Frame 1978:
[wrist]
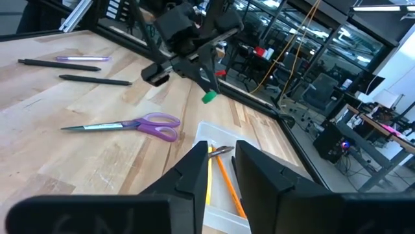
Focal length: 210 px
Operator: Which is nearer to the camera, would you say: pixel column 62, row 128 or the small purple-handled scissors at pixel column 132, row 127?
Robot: pixel column 62, row 128
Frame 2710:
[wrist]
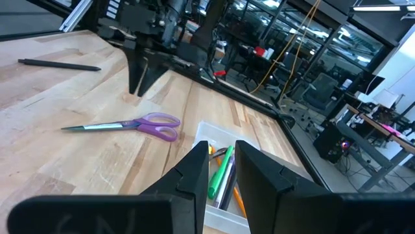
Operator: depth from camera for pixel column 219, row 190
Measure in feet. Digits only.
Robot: 1.0
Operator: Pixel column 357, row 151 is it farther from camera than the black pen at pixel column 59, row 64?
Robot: yes
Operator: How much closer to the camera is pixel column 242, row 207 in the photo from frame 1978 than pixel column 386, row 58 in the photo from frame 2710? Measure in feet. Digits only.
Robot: 11.9
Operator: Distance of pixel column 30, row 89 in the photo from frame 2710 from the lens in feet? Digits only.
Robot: 1.1
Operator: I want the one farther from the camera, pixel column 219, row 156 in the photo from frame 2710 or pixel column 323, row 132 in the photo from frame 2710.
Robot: pixel column 323, row 132 in the photo from frame 2710
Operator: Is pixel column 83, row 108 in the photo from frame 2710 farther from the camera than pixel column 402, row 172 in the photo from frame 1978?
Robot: no
